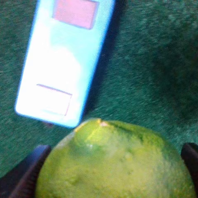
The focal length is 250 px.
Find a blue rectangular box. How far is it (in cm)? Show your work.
Pixel: (62, 62)
Edges: (27, 48), (96, 65)
Size in the image = √((96 − 27)² + (65 − 48)²) = 71 px
Real size ≈ 5.5 cm
Depth = focal length × real size / size in the image = 250 × 5.5 / 71 = 19.4 cm
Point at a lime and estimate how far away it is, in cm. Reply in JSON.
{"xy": [114, 156], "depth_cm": 8.3}
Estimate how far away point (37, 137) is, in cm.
24.7
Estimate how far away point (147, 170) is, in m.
0.082
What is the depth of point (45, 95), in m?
0.206
